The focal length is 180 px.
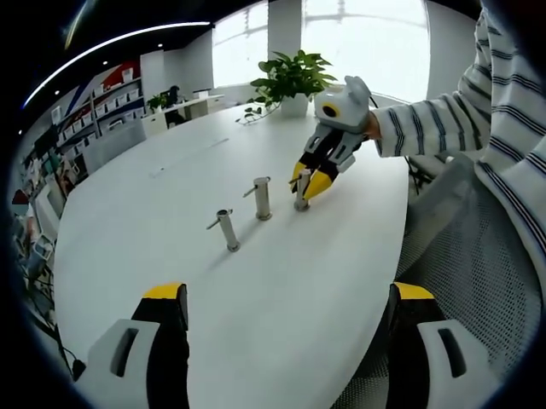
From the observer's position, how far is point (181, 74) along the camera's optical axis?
3.51 m

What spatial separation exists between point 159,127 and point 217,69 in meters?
2.12

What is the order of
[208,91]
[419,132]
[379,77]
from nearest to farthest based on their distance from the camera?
[419,132], [379,77], [208,91]

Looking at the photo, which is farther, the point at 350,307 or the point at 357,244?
the point at 357,244

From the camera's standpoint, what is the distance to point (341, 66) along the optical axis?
1.74m

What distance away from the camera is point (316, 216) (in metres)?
0.28

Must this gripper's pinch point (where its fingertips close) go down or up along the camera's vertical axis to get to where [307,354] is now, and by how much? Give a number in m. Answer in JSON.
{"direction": "down", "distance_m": 0.085}

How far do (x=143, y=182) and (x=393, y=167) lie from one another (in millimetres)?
685

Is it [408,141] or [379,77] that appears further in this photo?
[379,77]

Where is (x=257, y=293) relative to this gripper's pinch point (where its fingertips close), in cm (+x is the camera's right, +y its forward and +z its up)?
(-3.5, 7.1, -3.8)

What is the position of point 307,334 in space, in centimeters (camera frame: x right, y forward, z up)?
(2.3, 14.9, -12.8)

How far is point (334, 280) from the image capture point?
19.7 cm

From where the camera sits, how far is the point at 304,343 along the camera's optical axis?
0.14m

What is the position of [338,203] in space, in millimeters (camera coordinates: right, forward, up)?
(93, 306, 8)

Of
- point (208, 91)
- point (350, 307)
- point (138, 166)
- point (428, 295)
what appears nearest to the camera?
point (428, 295)

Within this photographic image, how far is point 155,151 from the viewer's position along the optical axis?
0.56m

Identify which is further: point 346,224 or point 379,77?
point 379,77

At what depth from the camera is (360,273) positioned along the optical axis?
0.660ft

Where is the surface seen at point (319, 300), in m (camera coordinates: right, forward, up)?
(0.038, 0.179, -0.102)

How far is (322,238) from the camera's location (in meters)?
0.25

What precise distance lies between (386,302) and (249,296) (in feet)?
0.53

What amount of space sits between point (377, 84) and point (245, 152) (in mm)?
2215

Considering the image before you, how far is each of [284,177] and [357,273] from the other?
238 millimetres

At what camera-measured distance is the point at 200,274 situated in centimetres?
20.0

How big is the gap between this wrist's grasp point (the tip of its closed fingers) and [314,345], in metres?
0.09

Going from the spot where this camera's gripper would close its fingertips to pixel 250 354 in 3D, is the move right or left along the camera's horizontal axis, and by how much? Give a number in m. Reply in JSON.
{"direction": "left", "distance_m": 0.038}

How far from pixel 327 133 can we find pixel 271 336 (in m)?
0.29
